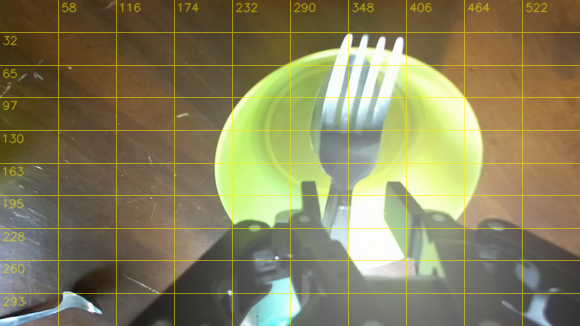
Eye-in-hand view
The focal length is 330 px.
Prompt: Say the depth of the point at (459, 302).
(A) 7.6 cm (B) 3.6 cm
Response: (A)

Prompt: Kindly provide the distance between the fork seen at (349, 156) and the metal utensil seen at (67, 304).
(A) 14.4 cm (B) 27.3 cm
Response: (B)

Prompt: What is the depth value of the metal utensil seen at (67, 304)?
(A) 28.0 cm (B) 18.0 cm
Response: (A)

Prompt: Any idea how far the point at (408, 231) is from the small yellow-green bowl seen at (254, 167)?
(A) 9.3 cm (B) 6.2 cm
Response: (A)

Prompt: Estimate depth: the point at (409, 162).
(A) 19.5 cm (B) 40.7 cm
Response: (A)

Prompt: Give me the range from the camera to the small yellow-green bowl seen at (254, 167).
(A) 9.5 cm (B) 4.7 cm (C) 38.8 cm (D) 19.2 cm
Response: (D)

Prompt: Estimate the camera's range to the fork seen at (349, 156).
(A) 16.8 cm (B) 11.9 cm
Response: (A)

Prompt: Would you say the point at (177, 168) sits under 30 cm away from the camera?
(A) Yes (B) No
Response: (A)

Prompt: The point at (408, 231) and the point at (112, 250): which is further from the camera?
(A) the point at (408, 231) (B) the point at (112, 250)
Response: (B)

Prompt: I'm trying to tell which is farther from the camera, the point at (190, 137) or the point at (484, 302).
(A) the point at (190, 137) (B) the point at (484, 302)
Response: (A)

